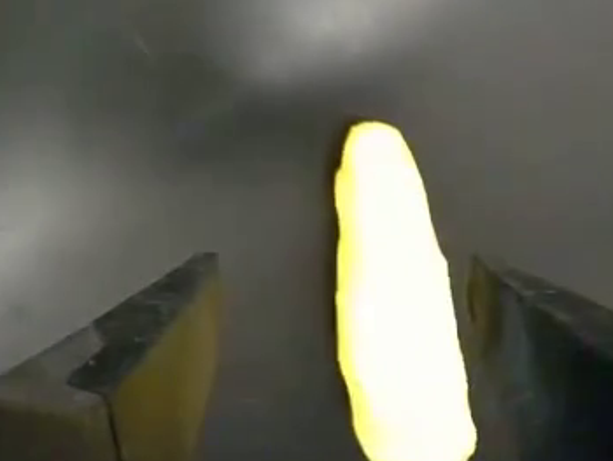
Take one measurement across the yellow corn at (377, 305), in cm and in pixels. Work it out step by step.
Actual size ≈ 3.8 cm
Opposite edges: (336, 313), (451, 293)
Size in the image = sqrt((451 - 336)^2 + (313 - 293)^2) = 117 px
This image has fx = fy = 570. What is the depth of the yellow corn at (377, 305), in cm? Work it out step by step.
Distance = focal length * actual size / size in the image = 570 * 3.8 / 117 = 18.5 cm
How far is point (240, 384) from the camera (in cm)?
21.1
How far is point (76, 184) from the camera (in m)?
0.181
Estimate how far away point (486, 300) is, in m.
0.095
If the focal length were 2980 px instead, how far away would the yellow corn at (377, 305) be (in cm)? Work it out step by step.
Distance = focal length * actual size / size in the image = 2980 * 3.8 / 117 = 96.8 cm
